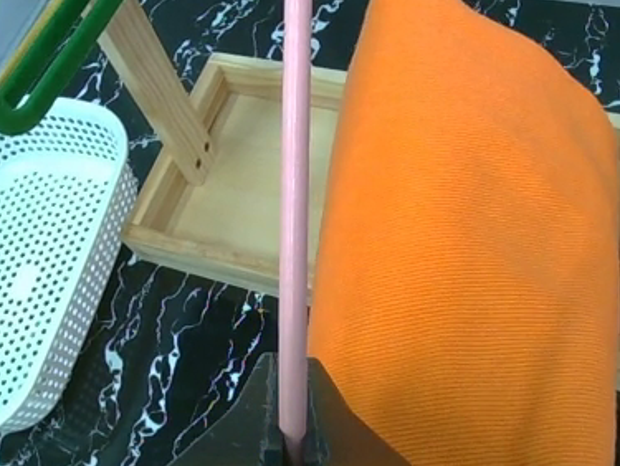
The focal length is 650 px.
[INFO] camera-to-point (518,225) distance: 8.0 in
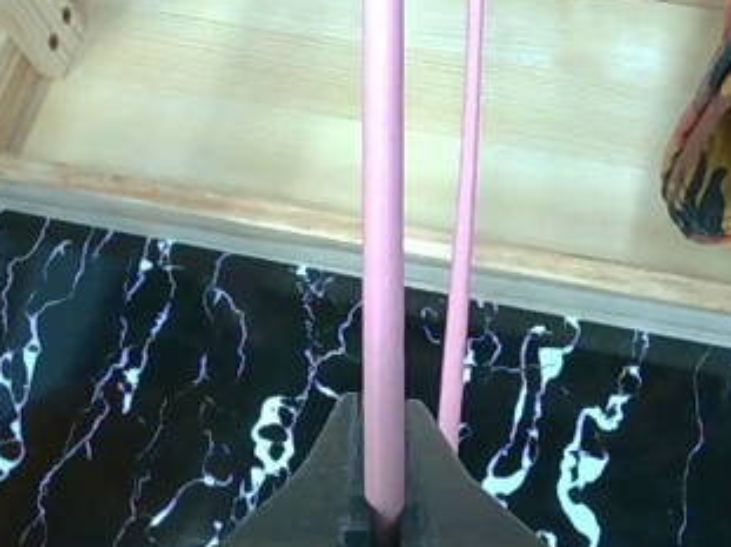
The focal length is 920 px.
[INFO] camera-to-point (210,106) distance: 23.5 in
